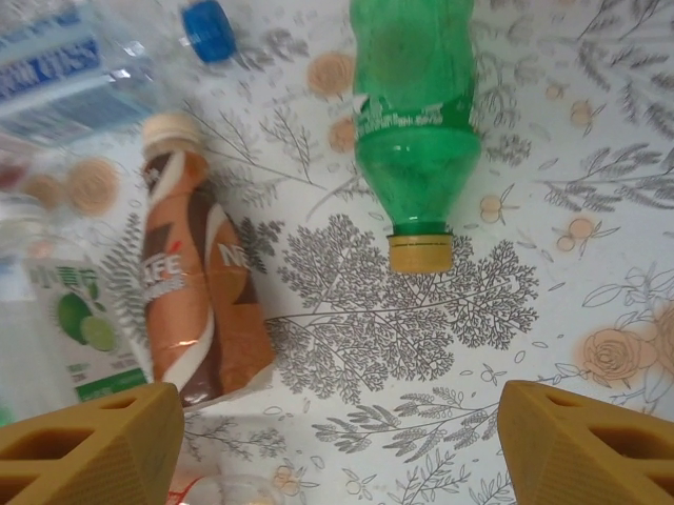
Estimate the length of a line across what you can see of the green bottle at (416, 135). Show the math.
Physical span: about 5.3 cm
Opposite edges: (357, 138), (475, 133)
Apparent span = sqrt((475 - 357)^2 + (138 - 133)^2) = 118 px
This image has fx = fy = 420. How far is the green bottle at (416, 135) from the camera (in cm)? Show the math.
Distance from the camera = focal length * physical span / apparent span = 420 * 5.3 / 118 = 18.9 cm
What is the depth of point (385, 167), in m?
0.191
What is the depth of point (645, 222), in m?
0.213
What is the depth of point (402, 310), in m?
0.234
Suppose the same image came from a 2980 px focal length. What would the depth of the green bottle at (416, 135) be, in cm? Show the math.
Distance from the camera = focal length * physical span / apparent span = 2980 * 5.3 / 118 = 133.8 cm
